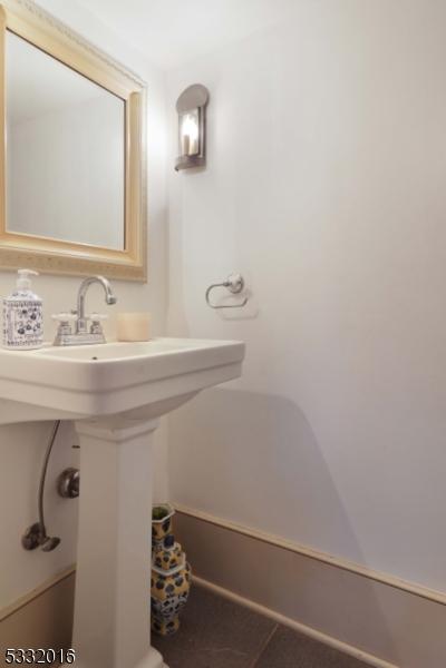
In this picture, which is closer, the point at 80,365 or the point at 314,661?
the point at 80,365

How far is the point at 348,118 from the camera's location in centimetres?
116

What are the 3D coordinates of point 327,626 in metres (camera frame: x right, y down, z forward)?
(0.34, 0.96, 1.23)

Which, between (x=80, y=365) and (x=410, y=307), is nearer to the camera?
(x=80, y=365)

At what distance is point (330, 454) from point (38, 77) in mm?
1476

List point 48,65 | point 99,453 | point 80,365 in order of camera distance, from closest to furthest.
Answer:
1. point 80,365
2. point 99,453
3. point 48,65

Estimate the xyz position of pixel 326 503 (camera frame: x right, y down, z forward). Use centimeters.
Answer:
(34, 56, 124)

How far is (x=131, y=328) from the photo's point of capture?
128 centimetres

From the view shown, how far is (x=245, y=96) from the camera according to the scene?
1349mm

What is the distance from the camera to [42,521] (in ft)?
3.55

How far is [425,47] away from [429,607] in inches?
62.2

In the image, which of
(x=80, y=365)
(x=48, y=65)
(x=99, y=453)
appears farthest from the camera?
(x=48, y=65)

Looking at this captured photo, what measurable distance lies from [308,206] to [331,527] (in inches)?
41.6

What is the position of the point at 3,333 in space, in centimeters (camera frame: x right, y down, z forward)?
(-55, 0, 95)

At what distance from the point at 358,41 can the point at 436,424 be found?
1.17 metres

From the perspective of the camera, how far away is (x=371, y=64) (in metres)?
1.12

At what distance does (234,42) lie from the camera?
1.37 m

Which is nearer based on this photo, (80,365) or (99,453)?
(80,365)

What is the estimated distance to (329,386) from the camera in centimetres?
122

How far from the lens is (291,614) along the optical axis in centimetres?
129

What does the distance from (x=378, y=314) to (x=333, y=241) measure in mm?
272

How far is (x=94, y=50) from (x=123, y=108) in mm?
182

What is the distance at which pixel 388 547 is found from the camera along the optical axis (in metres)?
1.14
